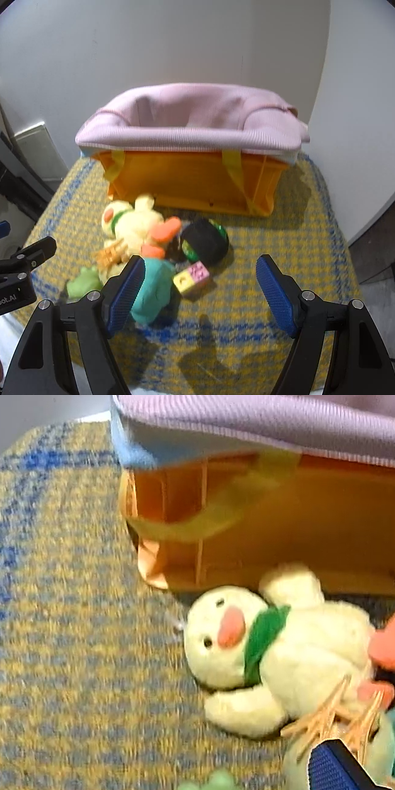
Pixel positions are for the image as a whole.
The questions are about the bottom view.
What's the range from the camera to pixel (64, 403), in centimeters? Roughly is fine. 45 cm
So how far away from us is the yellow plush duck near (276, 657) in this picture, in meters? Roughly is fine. 0.21 m
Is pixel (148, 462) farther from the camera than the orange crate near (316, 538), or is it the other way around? the orange crate near (316, 538)
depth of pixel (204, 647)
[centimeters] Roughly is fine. 23 cm
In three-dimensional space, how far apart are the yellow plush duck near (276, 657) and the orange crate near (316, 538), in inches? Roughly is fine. 4 in
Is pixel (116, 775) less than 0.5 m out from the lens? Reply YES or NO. YES
